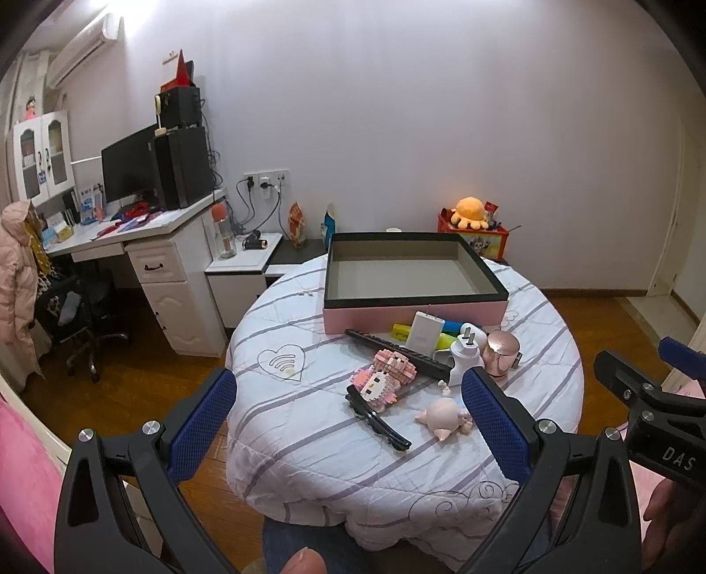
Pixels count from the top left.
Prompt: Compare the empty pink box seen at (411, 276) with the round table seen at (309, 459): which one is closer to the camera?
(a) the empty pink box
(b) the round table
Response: (b)

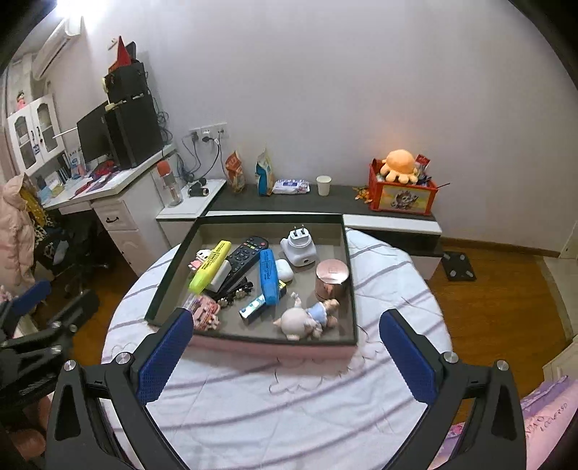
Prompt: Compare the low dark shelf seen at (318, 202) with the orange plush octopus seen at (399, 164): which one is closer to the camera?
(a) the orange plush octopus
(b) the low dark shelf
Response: (a)

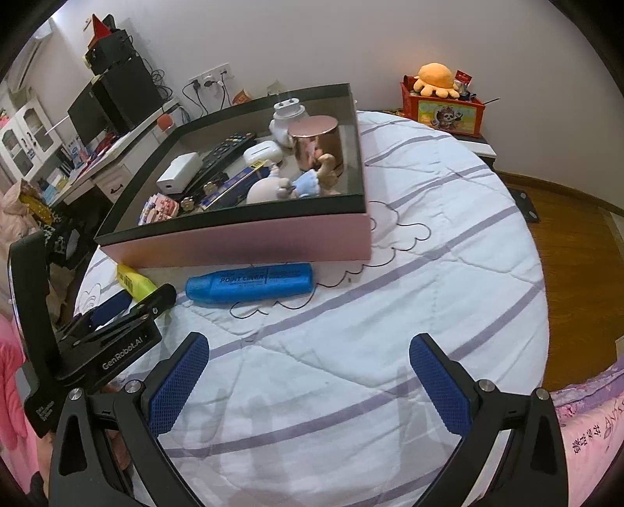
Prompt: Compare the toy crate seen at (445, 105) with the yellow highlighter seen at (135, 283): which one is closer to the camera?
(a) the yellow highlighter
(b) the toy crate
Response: (a)

